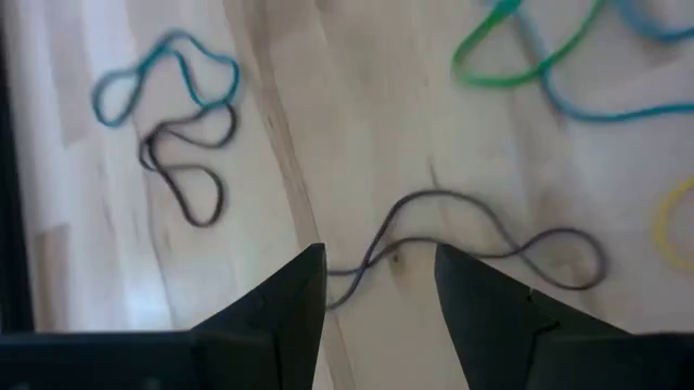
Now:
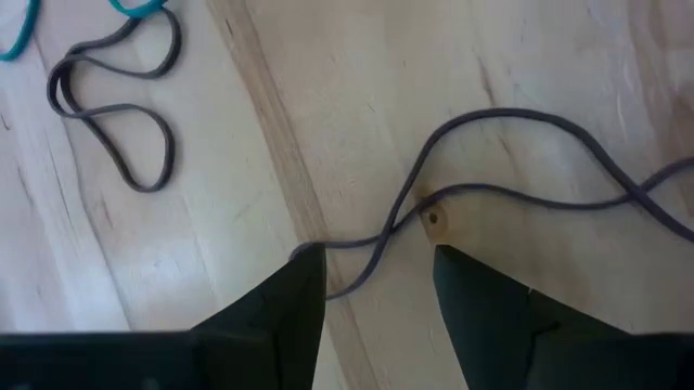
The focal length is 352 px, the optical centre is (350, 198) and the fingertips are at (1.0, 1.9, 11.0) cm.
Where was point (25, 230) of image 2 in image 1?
[103, 249]
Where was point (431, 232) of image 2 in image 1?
[394, 268]
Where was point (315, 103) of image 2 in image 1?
[322, 176]
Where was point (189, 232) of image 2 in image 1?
[227, 259]
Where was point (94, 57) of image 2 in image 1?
[173, 130]
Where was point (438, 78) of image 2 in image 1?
[402, 167]
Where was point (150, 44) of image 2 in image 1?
[213, 126]
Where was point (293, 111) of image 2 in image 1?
[308, 179]
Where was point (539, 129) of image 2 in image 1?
[463, 205]
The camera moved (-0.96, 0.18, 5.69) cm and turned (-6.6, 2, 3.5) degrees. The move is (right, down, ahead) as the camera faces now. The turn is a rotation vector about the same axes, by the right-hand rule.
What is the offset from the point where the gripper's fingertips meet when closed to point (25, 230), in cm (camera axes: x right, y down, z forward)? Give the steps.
In image 1: (103, 249)
Lens distortion: small
Without the rotation = (103, 249) rotated by (6.6, -2, -3.5) degrees = (90, 224)
Disparity in x = 90 - 25 = 65 px
Pixels from centre = 90 - 350 = -260 px
Depth = (focal length · move right - pixels from centre · move ahead) / disparity = (352 · (-0.96) - (-260) · 5.69) / 65 = (-337.92 - (-1479.4)) / 65 = 1141.48 / 65 = 17.6 cm
Right of the camera ≈ -16.5 cm
Down from the camera ≈ 1.6 cm
From the fingertips = (right, down, depth) - fingertips = (-16.5, 1.6, 17.6) - (1.0, 1.9, 11.0) = (-17.5, -0.3, 6.6) cm
Is that point where the fingertips would close? no
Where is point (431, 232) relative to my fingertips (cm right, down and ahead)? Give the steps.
In image 1: (394, 268)
Lens distortion: small
Without the rotation = (394, 268) rotated by (6.6, -2, -3.5) degrees = (384, 224)
Disparity in x = 384 - 431 = -47 px
Pixels from centre = 384 - 350 = 34 px
Depth = (focal length · move right - pixels from centre · move ahead) / disparity = (352 · (-0.96) - 34 · 5.69) / (-47) = (-337.92 - 193.46) / (-47) = -531.38 / (-47) = 11.3 cm
Right of the camera = (x - centre x) · depth / focal length = (431 - 350) · 11.3 / 352 = 2.6 cm
Down from the camera = (y - centre y) · depth / focal length = (232 - 198) · 11.3 / 352 = 1.1 cm
From the fingertips = (right, down, depth) - fingertips = (2.6, 1.1, 11.3) - (1.0, 1.9, 11.0) = (1.6, -0.8, 0.3) cm
Is that point where the fingertips would close? maybe
